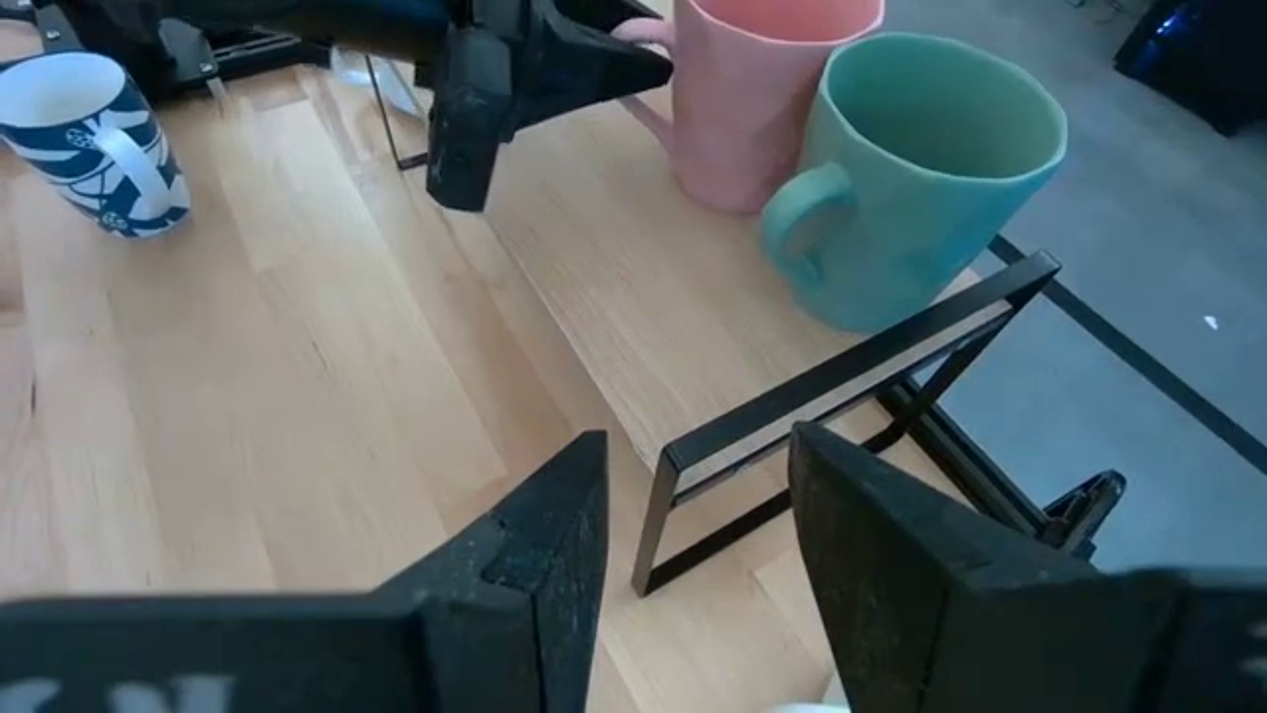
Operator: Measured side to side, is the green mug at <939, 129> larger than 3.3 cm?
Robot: yes
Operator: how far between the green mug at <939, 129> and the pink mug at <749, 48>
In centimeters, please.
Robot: approximately 8.5 cm
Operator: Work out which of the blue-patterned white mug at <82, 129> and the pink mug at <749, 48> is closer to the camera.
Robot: the pink mug
